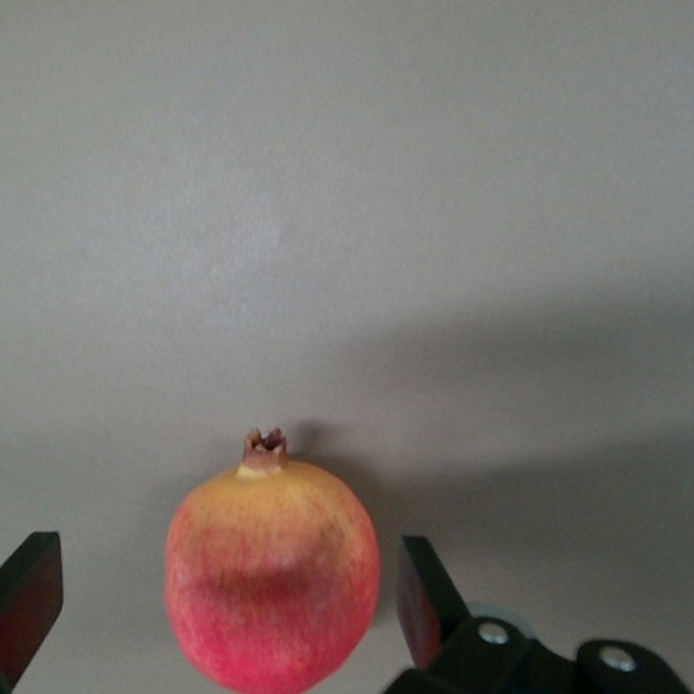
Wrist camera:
How far away is the red fruit at 272,595 from the hand's fingertips, in m? No need to be exact. 0.02 meters from the fingertips.
